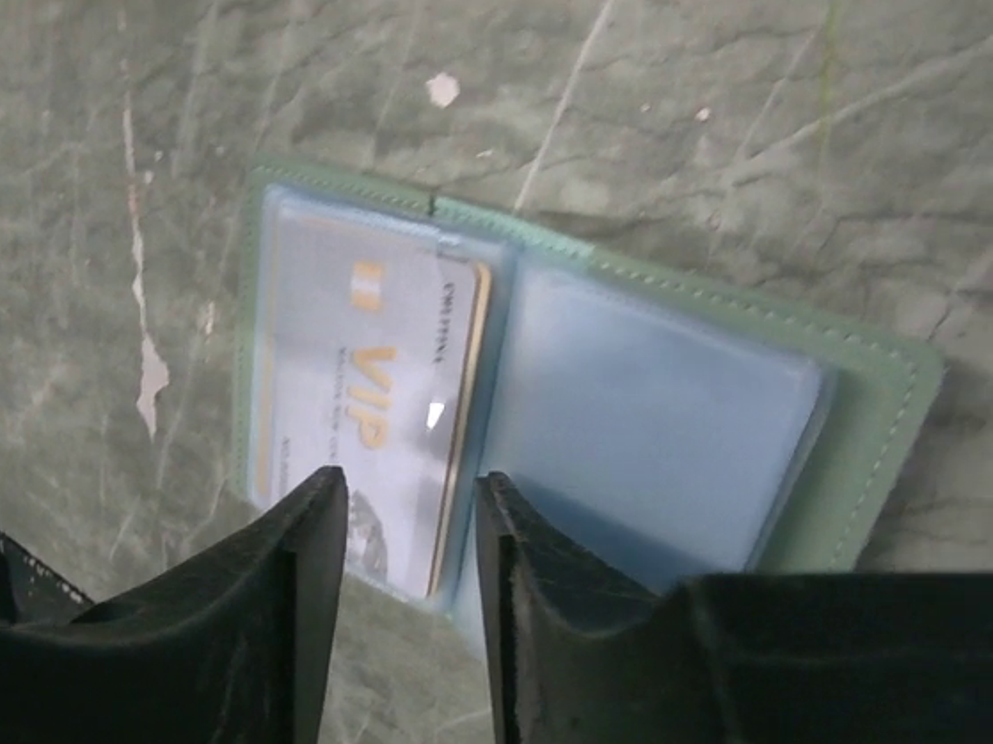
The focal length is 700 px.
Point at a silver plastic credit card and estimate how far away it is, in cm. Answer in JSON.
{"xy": [372, 304], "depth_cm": 16.0}
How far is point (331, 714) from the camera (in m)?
0.232
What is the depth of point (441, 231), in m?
0.152
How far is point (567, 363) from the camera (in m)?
0.136
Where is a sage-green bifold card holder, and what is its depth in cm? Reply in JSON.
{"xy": [699, 425], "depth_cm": 12.0}
